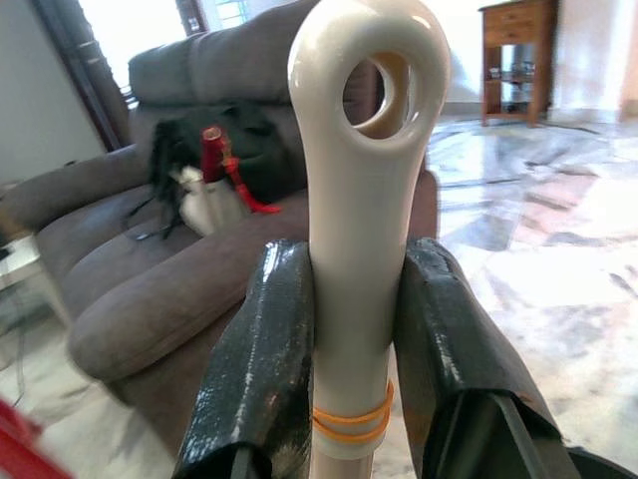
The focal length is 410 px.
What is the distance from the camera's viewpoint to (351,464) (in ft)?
0.36

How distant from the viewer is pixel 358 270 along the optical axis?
3.13 inches

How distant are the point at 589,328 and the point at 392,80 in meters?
1.20

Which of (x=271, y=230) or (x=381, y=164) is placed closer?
(x=381, y=164)

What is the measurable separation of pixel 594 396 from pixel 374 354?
3.412 ft

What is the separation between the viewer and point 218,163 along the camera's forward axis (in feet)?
2.68

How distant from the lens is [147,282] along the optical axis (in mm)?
757

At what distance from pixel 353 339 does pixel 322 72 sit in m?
0.06

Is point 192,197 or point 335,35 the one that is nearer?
point 335,35

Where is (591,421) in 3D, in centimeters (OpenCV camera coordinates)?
(56.6, 38.2, 84.7)

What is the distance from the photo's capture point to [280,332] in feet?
0.21

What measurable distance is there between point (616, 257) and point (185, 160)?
1.27 metres

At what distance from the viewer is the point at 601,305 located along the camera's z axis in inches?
42.81

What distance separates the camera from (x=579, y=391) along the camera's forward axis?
0.91 m

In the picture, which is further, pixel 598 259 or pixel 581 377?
pixel 598 259

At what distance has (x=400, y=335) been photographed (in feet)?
0.28

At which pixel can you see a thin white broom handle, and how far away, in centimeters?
(364,200), 7.3 centimeters

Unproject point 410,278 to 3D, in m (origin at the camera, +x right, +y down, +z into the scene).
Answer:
(0.018, 0.008, 0.082)
